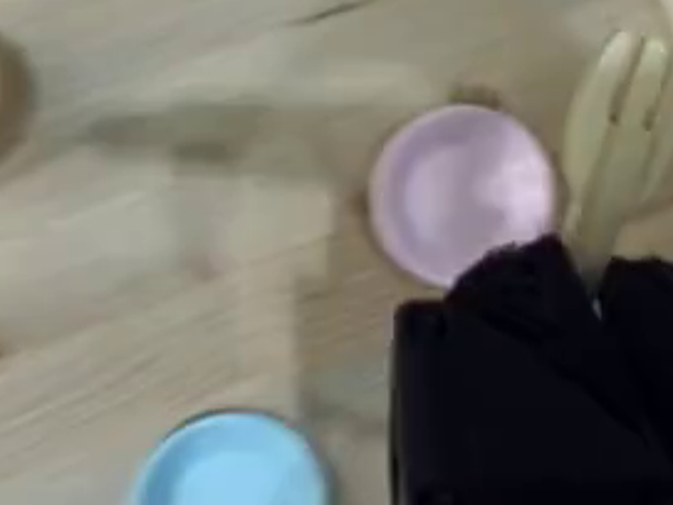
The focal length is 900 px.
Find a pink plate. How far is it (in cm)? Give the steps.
Location: (463, 174)
Edge pixels: (376, 233), (539, 143)
Apparent size = √((539 − 376)² + (233 − 143)²) = 186 px
Physical size ≈ 8.2 cm
Distance = focal length × physical size / apparent size = 900 × 8.2 / 186 = 39.7 cm
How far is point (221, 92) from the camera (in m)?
0.384
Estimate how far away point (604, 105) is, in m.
0.199
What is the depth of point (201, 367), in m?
0.379
